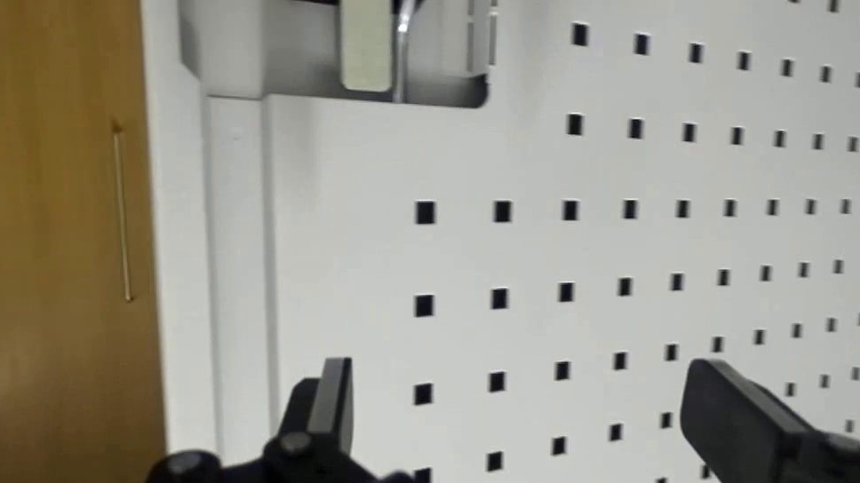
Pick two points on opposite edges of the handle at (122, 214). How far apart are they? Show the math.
Actual span ~ 68.4 cm
Edge pixels: (116, 124), (128, 301)
Span in the image = sqrt((128 - 116)**2 + (301 - 124)**2) = 177 px
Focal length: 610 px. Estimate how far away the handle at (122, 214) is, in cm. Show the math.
Depth = focal length * actual span / span in the image = 610 * 68.4 / 177 = 235.7 cm
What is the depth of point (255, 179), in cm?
23.1
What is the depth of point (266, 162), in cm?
23.0
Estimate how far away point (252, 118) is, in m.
0.227
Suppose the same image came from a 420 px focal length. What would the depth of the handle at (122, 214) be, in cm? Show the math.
Depth = focal length * actual span / span in the image = 420 * 68.4 / 177 = 162.3 cm
